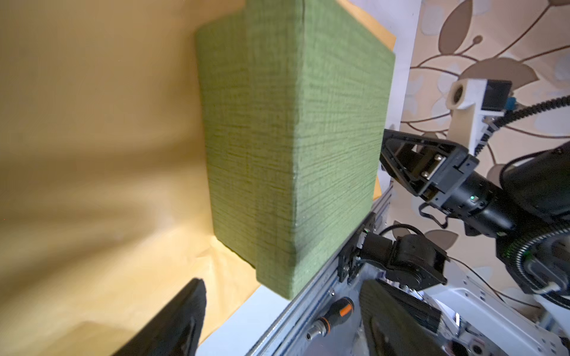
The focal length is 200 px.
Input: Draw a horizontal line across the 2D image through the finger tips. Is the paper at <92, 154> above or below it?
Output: above
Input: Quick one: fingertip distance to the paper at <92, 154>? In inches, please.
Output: 4.1 inches
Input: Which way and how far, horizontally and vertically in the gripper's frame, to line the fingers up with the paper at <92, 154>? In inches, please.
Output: left: 3.3 inches, up: 2.2 inches
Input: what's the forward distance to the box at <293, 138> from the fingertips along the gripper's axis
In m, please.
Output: 0.016 meters
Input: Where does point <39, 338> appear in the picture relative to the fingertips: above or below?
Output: below
